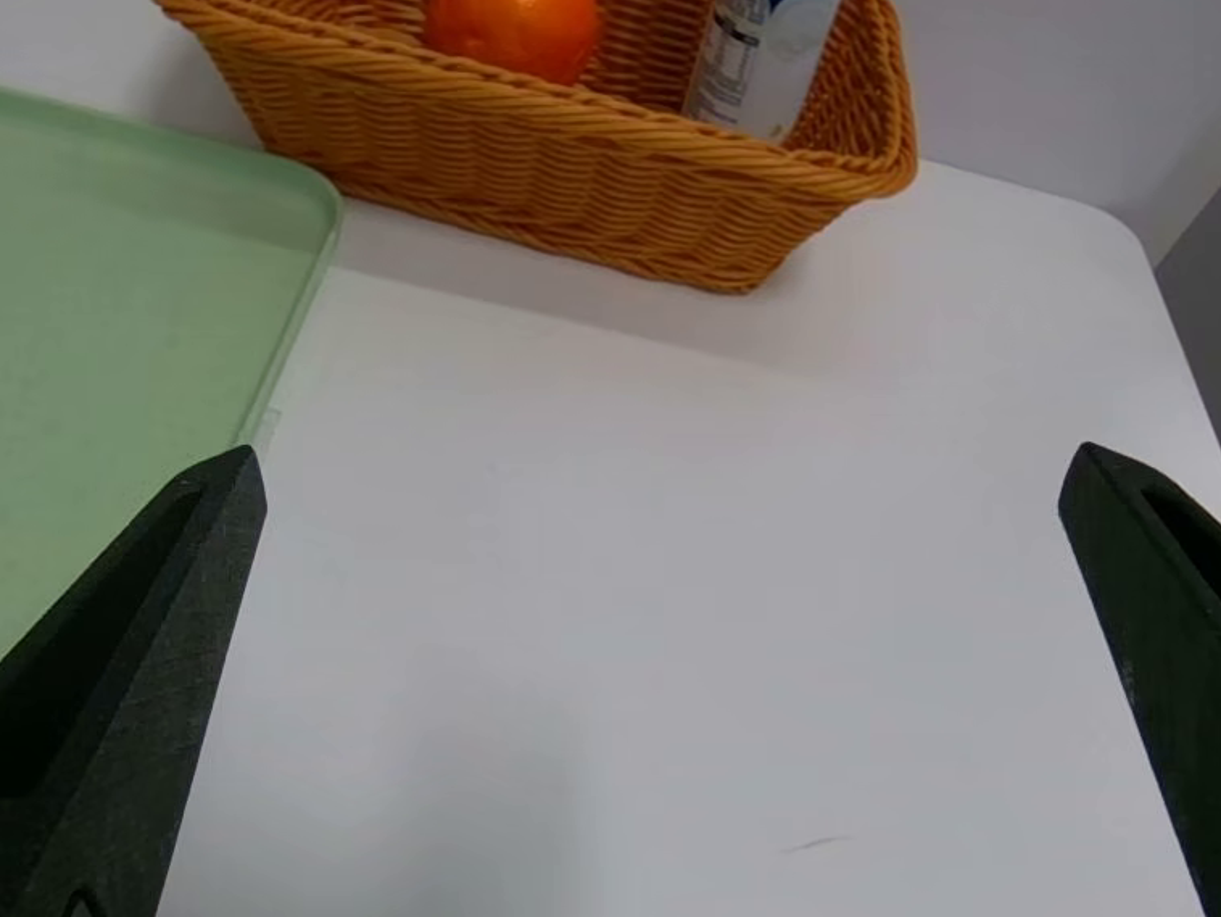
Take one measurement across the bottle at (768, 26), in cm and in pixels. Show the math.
True size ~ 4.6 cm
Opposite edges: (714, 10), (826, 43)
Apparent size = sqrt((826 - 714)**2 + (43 - 10)**2) = 117 px
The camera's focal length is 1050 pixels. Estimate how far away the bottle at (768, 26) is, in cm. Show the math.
Depth = focal length * true size / apparent size = 1050 * 4.6 / 117 = 41.3 cm
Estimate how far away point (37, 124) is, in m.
0.428
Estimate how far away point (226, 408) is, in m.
0.361
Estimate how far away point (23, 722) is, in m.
0.084
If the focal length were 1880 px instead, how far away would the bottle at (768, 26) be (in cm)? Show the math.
Depth = focal length * true size / apparent size = 1880 * 4.6 / 117 = 73.9 cm
